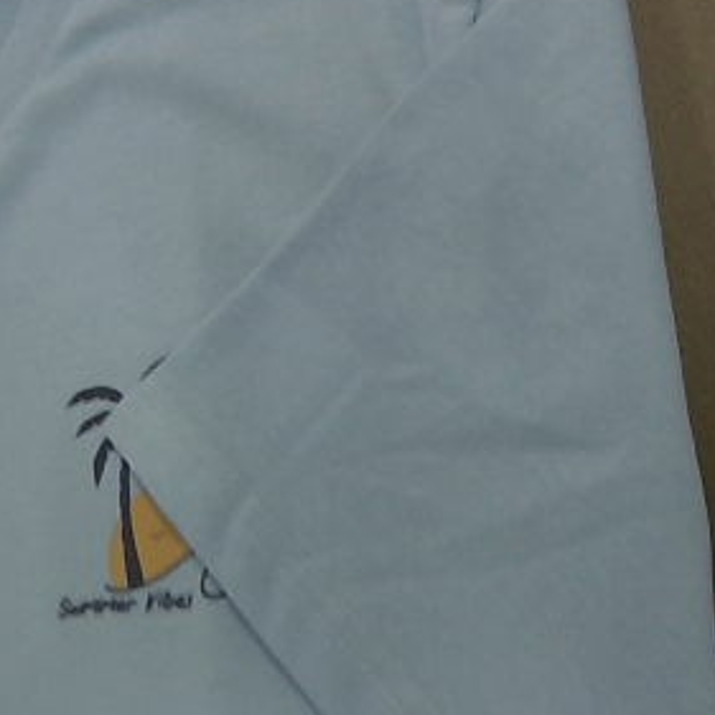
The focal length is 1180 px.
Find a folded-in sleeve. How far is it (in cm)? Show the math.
Location: (418, 444)
Endpoints: (146, 484), (682, 403)
Size in the image = sqrt((682 - 146)^2 + (484 - 403)^2) = 542 px
True size ≈ 13.7 cm
Depth = focal length * true size / size in the image = 1180 * 13.7 / 542 = 29.8 cm
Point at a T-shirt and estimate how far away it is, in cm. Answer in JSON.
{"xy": [108, 512], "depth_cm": 31.4}
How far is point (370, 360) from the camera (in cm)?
29.7
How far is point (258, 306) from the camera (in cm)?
31.5
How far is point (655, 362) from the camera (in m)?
0.27
